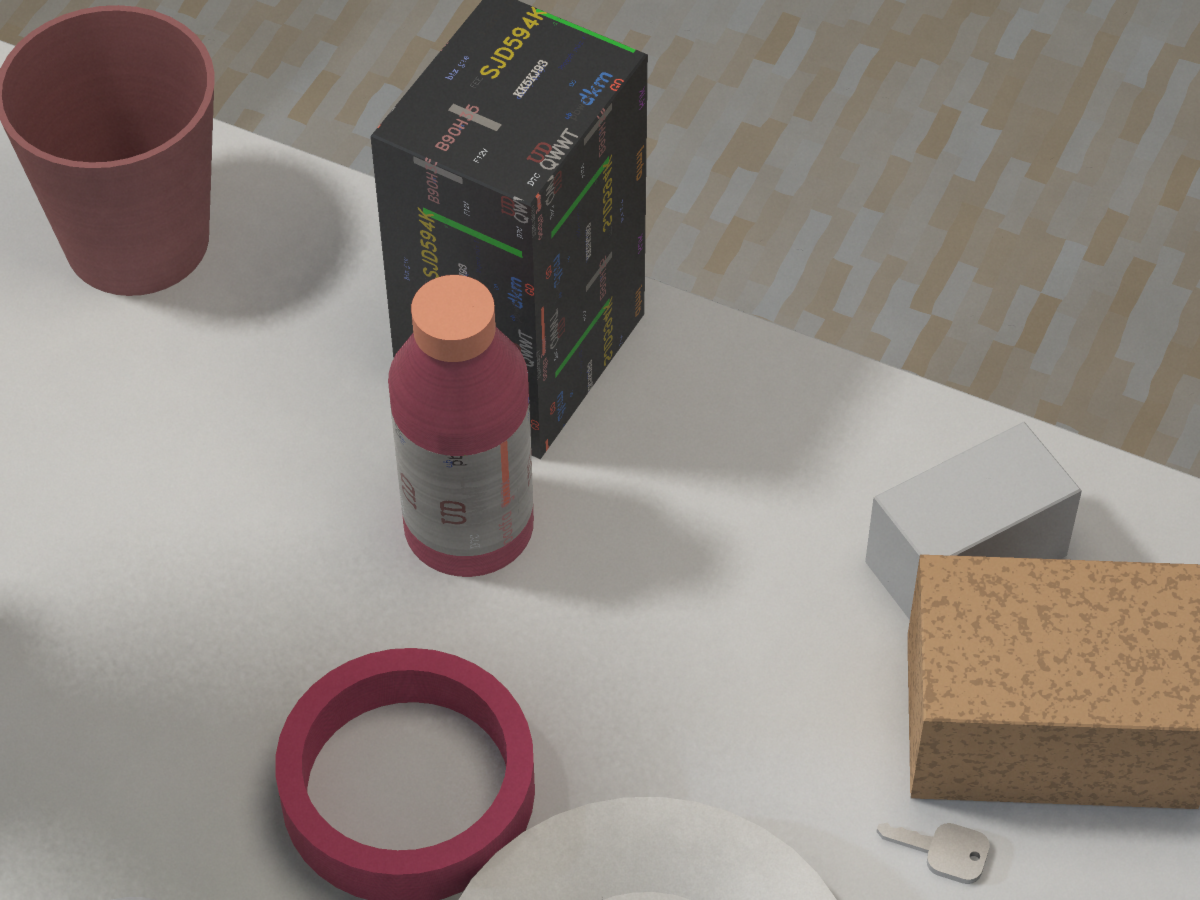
**Could you estimate how far the bottle at (x=462, y=432) is from the camera? Report lengths in cm. Format: JSON**
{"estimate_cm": 106.6}

**distance camera the box at (x=974, y=510)
Report lengths in cm. Format: JSON**
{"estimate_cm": 110.5}

**Give the depth of the cup at (x=114, y=113) relative to the camera. Report lengths in cm. Format: JSON**
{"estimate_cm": 122.9}

**Is the separation between pixel (x=213, y=784) and the camera under 140 cm? Format: JSON**
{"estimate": true}

**How much distance separates the camera from the key at (x=945, y=849)? Report lengths in cm. Format: JSON**
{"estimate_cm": 107.0}

**If you measured straight from the bottle at (x=462, y=432) to the key at (x=945, y=849) with a ruler, what would you get? Report lengths in cm. Format: JSON**
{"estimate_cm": 23.6}

**What is the distance between the camera and pixel (x=87, y=230)? Report lengths in cm. Format: JSON**
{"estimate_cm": 118.4}

**From this vantage point, how far off is pixel (x=1032, y=450)? Report lengths in cm. Format: JSON**
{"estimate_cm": 112.1}

